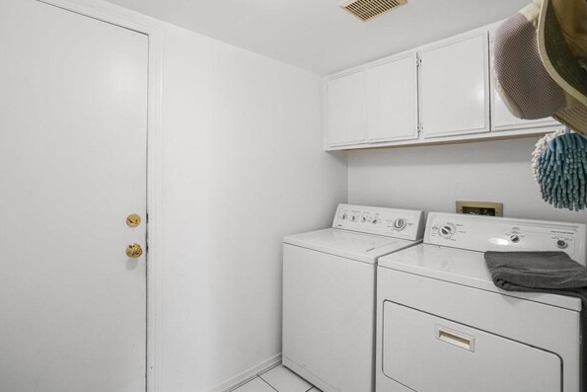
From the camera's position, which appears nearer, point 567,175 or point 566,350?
point 567,175

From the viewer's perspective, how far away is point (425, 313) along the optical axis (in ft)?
4.41

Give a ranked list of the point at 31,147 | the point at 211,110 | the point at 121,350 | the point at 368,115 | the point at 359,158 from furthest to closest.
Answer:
1. the point at 359,158
2. the point at 368,115
3. the point at 211,110
4. the point at 121,350
5. the point at 31,147

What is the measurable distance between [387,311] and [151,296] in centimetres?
123

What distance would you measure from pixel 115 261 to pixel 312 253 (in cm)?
108

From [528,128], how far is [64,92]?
220 centimetres

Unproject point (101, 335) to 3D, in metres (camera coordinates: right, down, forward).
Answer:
(-0.93, 0.67, 1.40)

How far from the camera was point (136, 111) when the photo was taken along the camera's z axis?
1473 millimetres

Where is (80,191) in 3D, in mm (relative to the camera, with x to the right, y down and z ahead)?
(-994, -24, 1330)

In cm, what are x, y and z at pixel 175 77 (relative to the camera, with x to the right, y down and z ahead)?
(-66, -66, 159)

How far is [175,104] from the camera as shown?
5.22 ft

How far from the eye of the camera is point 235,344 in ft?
6.15

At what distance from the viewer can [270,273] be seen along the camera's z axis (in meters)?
2.06

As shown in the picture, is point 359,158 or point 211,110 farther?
point 359,158

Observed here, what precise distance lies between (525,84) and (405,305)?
1.14 m

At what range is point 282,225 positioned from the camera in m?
2.12

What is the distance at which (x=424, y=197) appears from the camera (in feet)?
7.05

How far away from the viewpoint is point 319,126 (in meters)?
2.36

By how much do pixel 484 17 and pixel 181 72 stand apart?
5.41ft

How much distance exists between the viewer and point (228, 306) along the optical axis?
184 centimetres

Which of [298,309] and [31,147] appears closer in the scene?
[31,147]

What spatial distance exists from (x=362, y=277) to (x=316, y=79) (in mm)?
1585

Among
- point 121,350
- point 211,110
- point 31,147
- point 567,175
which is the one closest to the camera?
point 567,175
